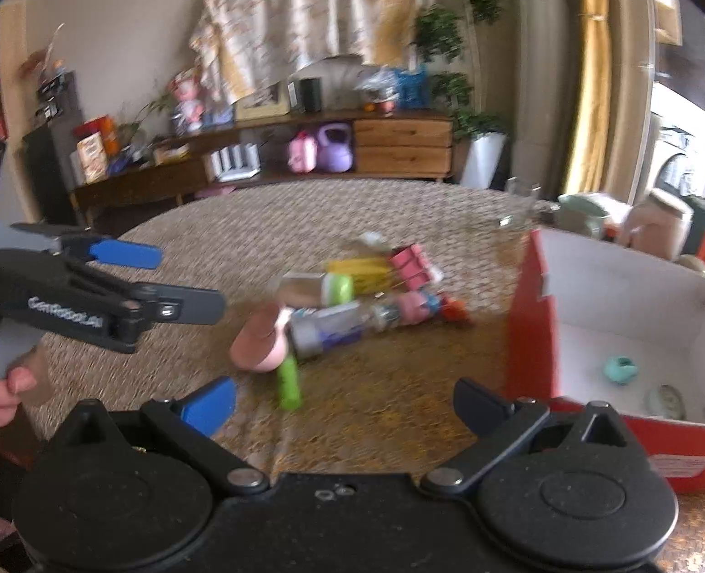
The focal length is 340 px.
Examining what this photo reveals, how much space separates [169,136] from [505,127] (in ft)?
6.536

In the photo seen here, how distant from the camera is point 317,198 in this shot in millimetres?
639

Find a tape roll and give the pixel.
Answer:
(667, 400)

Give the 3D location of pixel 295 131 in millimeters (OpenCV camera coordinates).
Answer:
(-318, -882, 1760)

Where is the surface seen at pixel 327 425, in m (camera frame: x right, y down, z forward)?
(-0.020, 0.111, 0.254)

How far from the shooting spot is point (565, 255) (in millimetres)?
288

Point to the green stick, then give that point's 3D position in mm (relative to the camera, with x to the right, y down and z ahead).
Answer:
[288, 384], at (-52, 80, 267)

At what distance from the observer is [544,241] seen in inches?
11.39

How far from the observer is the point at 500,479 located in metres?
0.052

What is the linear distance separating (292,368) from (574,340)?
293 millimetres

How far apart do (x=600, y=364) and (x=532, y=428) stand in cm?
29.9

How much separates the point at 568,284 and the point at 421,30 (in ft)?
5.554

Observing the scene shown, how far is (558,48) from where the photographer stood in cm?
111.9

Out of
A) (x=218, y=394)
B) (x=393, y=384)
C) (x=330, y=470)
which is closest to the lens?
(x=218, y=394)

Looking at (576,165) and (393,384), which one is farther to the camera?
(576,165)

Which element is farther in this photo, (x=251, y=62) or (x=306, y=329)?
(x=251, y=62)

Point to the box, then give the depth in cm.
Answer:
(531, 318), 23.9 cm

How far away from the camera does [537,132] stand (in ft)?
4.776

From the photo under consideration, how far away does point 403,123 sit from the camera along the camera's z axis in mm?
1553

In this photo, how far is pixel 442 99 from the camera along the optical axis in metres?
1.651
